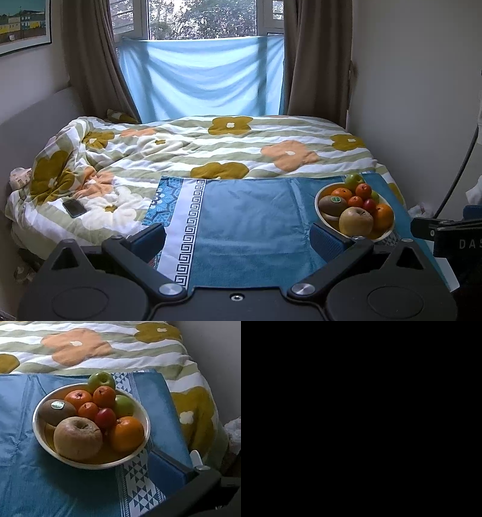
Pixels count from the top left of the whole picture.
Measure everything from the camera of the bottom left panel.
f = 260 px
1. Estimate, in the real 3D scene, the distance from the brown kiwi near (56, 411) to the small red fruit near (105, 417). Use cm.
7.9 centimeters
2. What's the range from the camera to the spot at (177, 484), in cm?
10.5 centimeters
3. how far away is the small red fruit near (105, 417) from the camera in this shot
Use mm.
414 millimeters
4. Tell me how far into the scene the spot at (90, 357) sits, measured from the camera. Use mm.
992 millimeters
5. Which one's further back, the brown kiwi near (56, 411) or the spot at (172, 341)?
the spot at (172, 341)
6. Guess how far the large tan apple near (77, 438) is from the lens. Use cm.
36.8 centimeters
